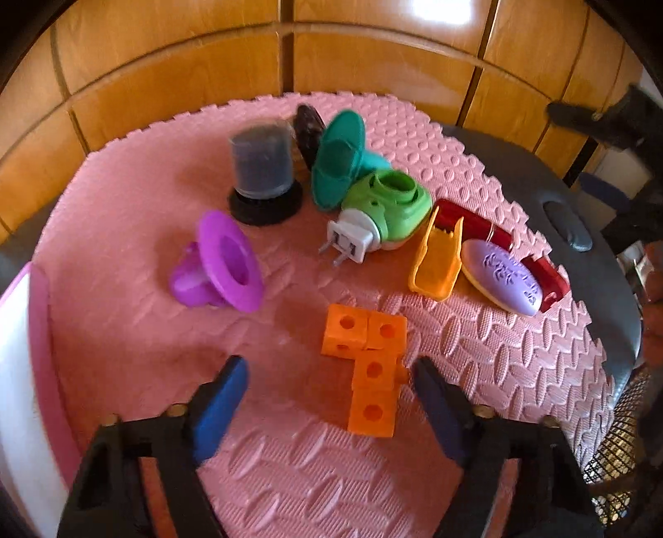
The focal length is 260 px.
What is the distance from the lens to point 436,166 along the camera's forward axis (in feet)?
0.777

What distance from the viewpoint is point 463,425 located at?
0.211ft

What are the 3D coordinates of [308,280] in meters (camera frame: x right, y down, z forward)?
(-0.013, -0.005, 0.152)

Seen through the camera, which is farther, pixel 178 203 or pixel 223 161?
pixel 223 161

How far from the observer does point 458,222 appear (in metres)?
0.156

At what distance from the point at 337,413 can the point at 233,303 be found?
73 mm

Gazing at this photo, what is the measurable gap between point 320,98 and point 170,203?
0.944ft

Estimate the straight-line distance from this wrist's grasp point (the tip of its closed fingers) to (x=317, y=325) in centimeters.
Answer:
1.8

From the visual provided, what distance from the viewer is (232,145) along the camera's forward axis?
0.130 meters

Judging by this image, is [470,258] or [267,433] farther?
[470,258]

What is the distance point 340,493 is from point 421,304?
11.7 cm

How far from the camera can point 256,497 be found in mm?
88

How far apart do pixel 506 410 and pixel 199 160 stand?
0.331 m

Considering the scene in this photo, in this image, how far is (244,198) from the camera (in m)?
0.160

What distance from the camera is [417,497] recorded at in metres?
0.092

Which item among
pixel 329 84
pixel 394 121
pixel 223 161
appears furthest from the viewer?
pixel 329 84

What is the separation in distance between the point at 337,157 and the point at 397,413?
162 mm

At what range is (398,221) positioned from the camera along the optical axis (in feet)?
0.462

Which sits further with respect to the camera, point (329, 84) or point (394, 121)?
point (329, 84)

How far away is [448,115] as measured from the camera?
0.413 metres

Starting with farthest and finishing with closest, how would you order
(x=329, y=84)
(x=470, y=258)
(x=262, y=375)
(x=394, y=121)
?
(x=329, y=84) > (x=394, y=121) > (x=470, y=258) > (x=262, y=375)

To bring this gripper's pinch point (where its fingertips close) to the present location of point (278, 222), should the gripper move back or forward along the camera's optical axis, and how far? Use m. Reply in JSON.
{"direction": "forward", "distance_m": 0.041}

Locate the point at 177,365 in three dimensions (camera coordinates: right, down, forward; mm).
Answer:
(-84, 42, 117)

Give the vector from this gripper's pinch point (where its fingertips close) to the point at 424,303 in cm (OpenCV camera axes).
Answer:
(5.9, -2.6, 2.0)

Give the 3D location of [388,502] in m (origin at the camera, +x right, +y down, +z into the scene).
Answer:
(0.029, 0.106, 0.091)

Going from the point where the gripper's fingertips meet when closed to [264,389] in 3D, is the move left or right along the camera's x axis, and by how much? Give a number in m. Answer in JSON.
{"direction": "left", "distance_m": 0.032}

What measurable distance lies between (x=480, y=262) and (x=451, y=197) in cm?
10.1
